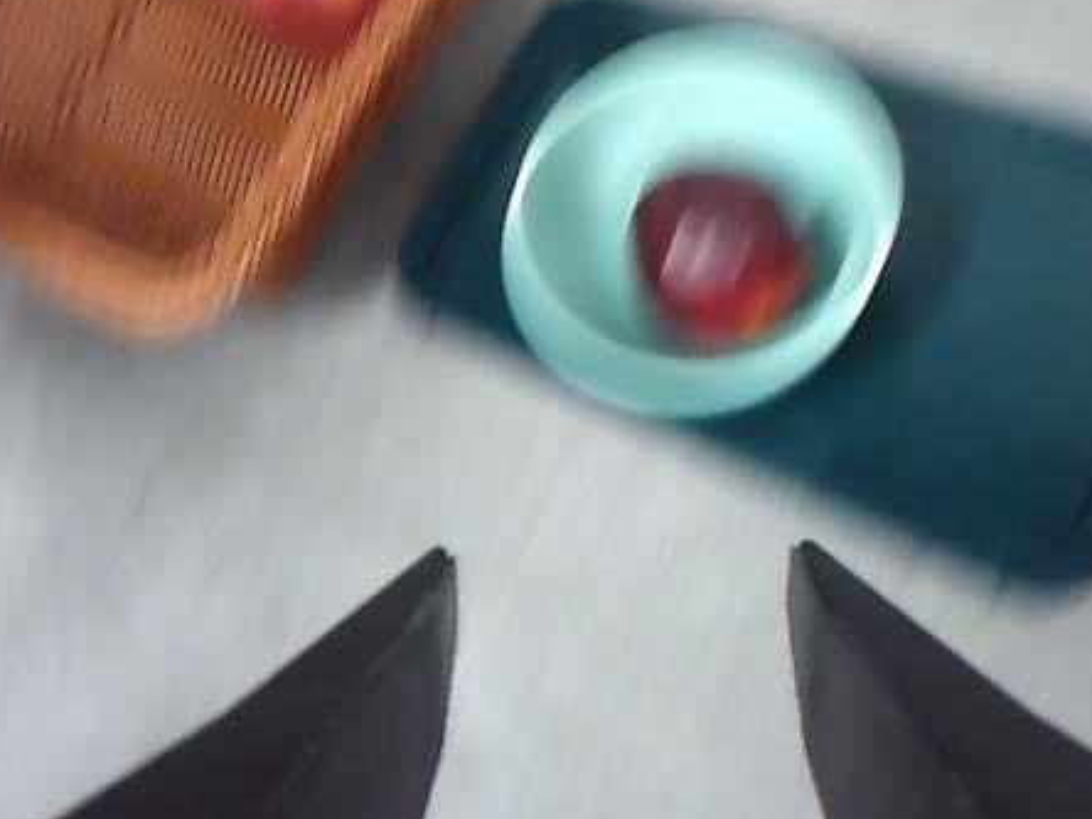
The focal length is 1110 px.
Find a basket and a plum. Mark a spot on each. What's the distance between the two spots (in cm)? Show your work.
Basket: at (109, 126), depth ≈ 47.0 cm
Plum: at (719, 257), depth ≈ 33.4 cm
Difference in the image plane ≈ 25.3 cm
Depth difference = 47.0 - 33.4 = 13.6 cm
Straight-line distance = √(difference in the image plane² + depth difference²) = √(25.3² + 13.6²) = 28.7 cm
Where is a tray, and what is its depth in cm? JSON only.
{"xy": [1066, 348], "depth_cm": 35.4}
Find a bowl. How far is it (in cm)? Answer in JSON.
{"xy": [576, 257], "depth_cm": 37.2}
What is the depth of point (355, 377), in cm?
41.3
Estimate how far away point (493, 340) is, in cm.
40.3
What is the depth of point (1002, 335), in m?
0.361
